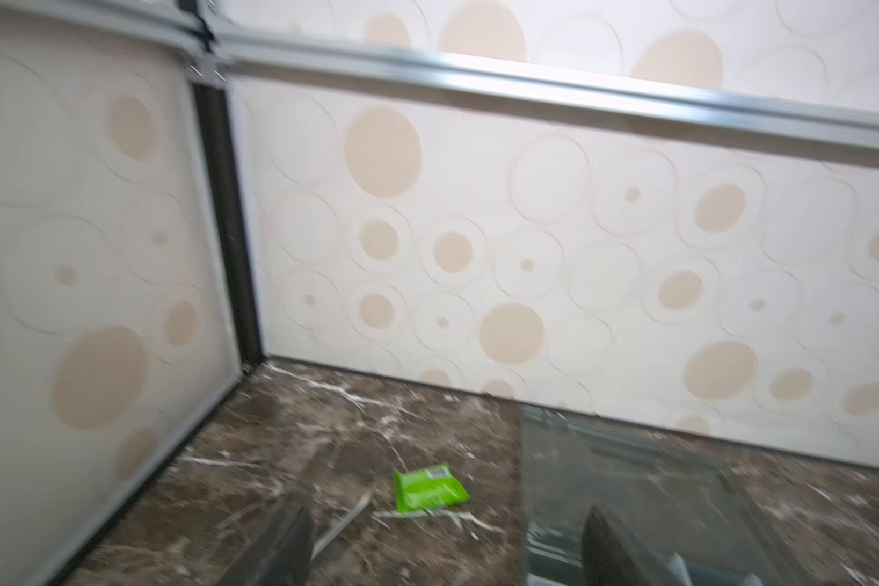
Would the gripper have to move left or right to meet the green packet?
Should be left.
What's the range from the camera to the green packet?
Depth: 419 mm.
